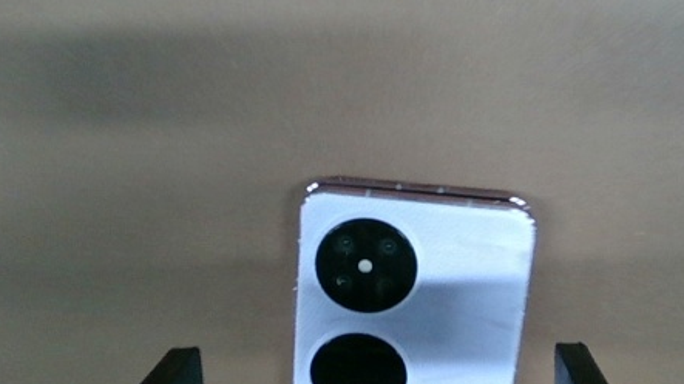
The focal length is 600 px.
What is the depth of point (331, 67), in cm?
18.8
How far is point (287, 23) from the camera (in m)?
0.19
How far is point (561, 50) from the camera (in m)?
0.18
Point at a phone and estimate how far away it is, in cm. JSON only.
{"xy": [413, 270], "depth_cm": 18.5}
